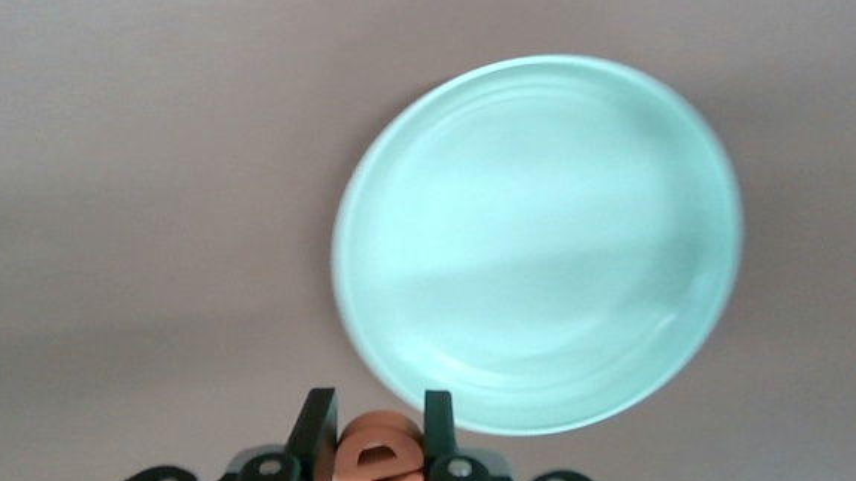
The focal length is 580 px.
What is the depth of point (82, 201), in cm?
28.8
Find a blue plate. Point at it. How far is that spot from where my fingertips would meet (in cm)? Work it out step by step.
Where the fingertips would meet: at (382, 425), depth ≈ 16.4 cm
Blue plate: at (538, 231), depth ≈ 30.0 cm
Forward = object depth - fingertip depth = 30.0 - 16.4 = 13.6 cm
Right of the fingertips ≈ 7.2 cm
Down from the fingertips ≈ -5.1 cm
Straight-line distance = sqrt(forward^2 + right^2 + down^2) = sqrt(13.6^2 + 7.2^2 + (-5.1)^2) = 16.2 cm
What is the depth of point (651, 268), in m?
0.307
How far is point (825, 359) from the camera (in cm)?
33.4
